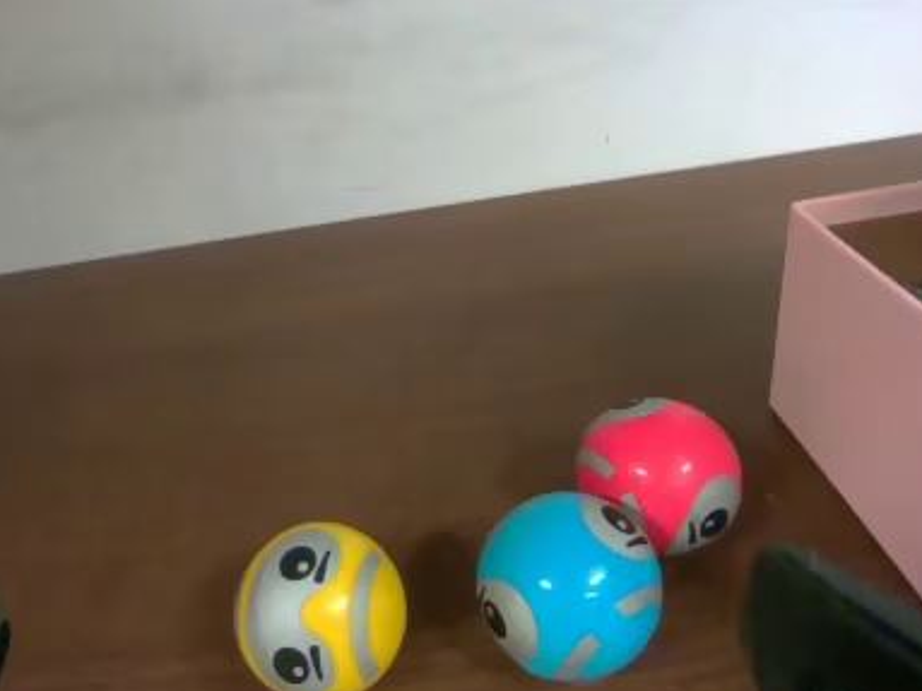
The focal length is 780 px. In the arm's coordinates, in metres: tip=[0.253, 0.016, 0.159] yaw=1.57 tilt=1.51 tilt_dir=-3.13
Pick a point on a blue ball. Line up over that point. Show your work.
Blue ball: pixel (566, 591)
Going straight down, the gripper lands: below the image
Offset right in the image ≈ 0.038 m
Offset up in the image ≈ 0.095 m
Image right, in the arm's axes = (cos(yaw), sin(yaw)) = (cos(1.57), sin(1.57)) = (0.001, 1.000)
Image up, in the arm's axes = (-sin(yaw), cos(yaw)) = (-1.000, 0.001)
Move = offset right × image right + offset up × image up = 0.038 × (0.001, 1.000) + 0.095 × (-1.000, 0.001) = (-0.095, 0.038) m
New position = tip + move = (0.253, 0.016) + (-0.095, 0.038) = (0.158, 0.054) m
Distance to move = √((-0.095)² + 0.038²) = 0.102 m
Lined up to begin with (within 0.02 m)? 0.102 ≥ 0.02, so no
